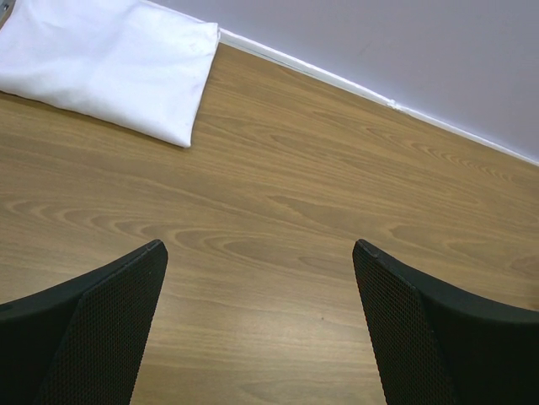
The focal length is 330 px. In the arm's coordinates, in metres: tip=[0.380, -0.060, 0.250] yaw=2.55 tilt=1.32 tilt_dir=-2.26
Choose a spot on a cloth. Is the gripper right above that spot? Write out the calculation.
Cloth: pixel (122, 62)
Spot straight below the gripper: (188, 310)
Error right in the image ~ -0.112 m
Error up in the image ~ 0.272 m
Image right, in the arm's axes = (cos(yaw), sin(yaw)) = (cos(2.55), sin(2.55)) = (-0.830, 0.558)
Image up, in the arm's axes = (-sin(yaw), cos(yaw)) = (-0.558, -0.830)
Move = error right * image right + error up * image up = -0.112 * (-0.830, 0.558) + 0.272 * (-0.558, -0.830) = (-0.059, -0.288) m
New position = tip + move = (0.380, -0.060) + (-0.059, -0.288) = (0.321, -0.348) m
Distance to move = sqrt((-0.059)**2 + (-0.288)**2) = 0.294 m
Lined up (within 0.02 m)? 0.294 >= 0.02, so no
